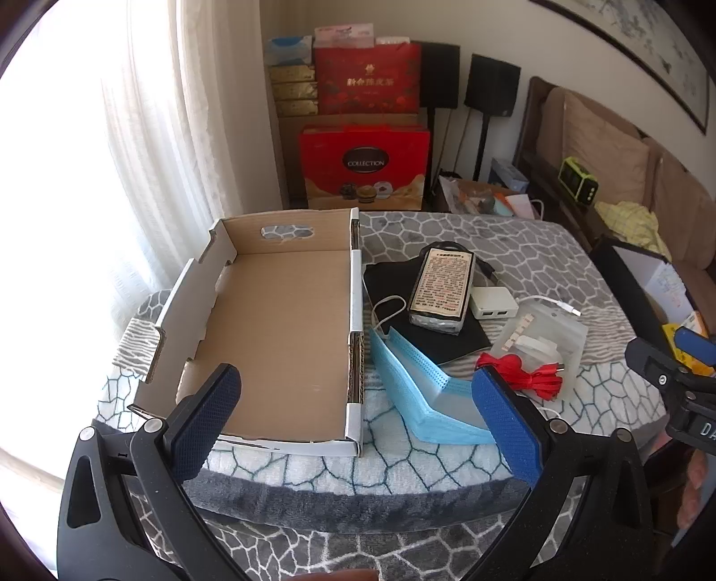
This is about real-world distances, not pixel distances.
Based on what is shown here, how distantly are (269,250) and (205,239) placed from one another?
188 millimetres

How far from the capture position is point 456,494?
0.158 m

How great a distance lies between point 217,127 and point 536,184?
90.9 cm

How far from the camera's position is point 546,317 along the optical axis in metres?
0.268

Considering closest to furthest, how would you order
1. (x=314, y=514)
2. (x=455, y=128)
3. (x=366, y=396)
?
(x=314, y=514), (x=366, y=396), (x=455, y=128)

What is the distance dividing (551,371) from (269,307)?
29.2cm

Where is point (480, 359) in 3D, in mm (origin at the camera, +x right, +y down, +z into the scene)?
(116, 64, 234)

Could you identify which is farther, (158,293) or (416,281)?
(158,293)

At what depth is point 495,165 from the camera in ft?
2.943

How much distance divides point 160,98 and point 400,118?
0.616 m

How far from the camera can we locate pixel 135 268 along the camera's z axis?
14.00 inches

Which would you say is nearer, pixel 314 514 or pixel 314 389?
pixel 314 514

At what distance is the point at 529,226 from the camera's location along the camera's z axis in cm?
40.7

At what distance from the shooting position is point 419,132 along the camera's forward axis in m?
0.614

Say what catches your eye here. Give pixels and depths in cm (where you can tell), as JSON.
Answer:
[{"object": "blanket-covered table", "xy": [470, 242], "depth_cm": 37.0}, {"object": "white USB hub", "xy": [492, 302], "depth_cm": 27.8}, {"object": "red cable", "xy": [533, 376]}, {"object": "open cardboard tray", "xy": [278, 322], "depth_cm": 27.7}, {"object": "black pouch", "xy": [448, 340], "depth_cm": 25.6}, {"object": "clear zip bag", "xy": [542, 344]}]

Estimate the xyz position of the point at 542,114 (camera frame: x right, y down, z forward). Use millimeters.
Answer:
(714, -672, 713)

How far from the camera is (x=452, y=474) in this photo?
17.0 cm

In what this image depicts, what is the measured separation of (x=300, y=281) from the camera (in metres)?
0.318
